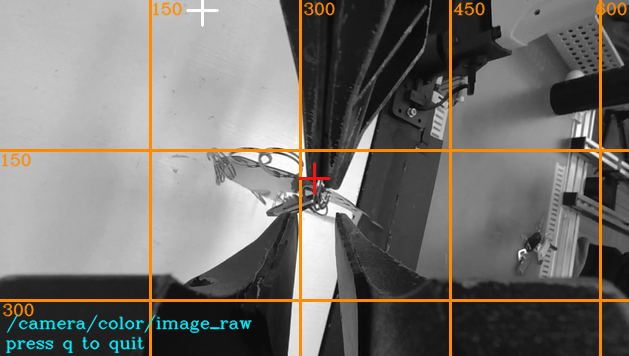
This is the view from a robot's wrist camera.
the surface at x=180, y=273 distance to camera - 35cm
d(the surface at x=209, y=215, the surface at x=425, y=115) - 35cm
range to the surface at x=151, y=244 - 34cm
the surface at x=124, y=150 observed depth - 32cm
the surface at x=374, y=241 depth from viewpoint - 46cm
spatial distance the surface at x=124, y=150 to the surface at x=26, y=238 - 11cm
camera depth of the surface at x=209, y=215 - 36cm
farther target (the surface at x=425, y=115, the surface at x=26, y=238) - The surface at x=425, y=115
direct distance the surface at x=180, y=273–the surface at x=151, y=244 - 4cm
